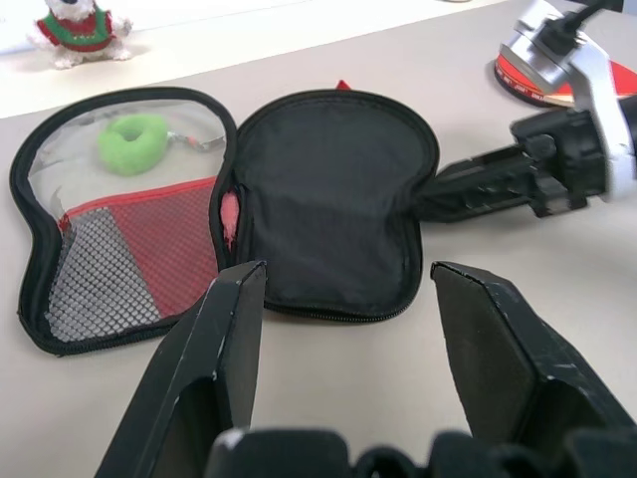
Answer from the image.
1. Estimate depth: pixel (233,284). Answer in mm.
78
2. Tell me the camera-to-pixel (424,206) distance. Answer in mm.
252
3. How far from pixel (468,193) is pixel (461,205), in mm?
9
